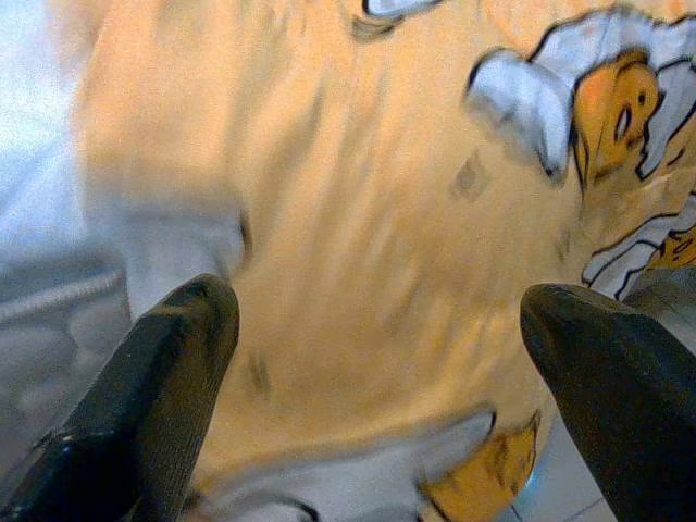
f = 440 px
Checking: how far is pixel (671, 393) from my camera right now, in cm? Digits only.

6.2

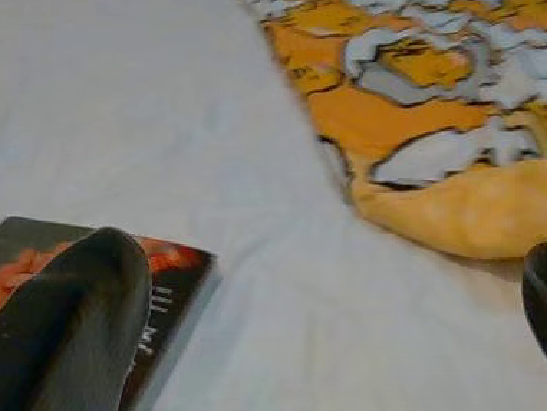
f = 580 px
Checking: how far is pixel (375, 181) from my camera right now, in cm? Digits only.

41.9

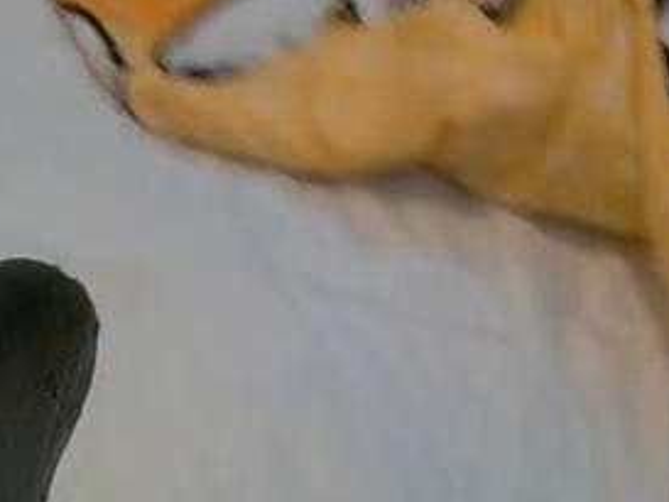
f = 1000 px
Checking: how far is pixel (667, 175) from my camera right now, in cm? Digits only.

31.6

